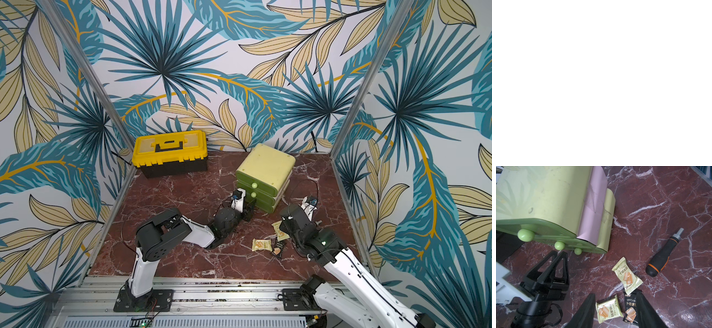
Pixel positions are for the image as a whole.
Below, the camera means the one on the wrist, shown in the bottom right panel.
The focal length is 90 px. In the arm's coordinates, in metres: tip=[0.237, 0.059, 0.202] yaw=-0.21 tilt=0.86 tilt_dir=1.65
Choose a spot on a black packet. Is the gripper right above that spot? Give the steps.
Black packet: at (631, 309)
Where the gripper would land: (635, 287)
Gap right in the picture: about -0.017 m
Gap up in the picture: about -0.051 m
Picture right, in the arm's axes = (cos(yaw), sin(yaw)) = (cos(-0.21), sin(-0.21)) = (0.978, -0.208)
Picture up, in the arm's axes = (-sin(yaw), cos(yaw)) = (0.208, 0.978)
Move = gap right * picture right + gap up * picture up = -0.017 * (0.978, -0.208) + (-0.051) * (0.208, 0.978) = (-0.027, -0.046) m
Goal = tip + move = (0.237, 0.059) + (-0.027, -0.046) = (0.210, 0.013) m
Length of the move = sqrt((-0.027)^2 + (-0.046)^2) = 0.053 m
Lined up (within 0.02 m)? 0.053 >= 0.02, so no
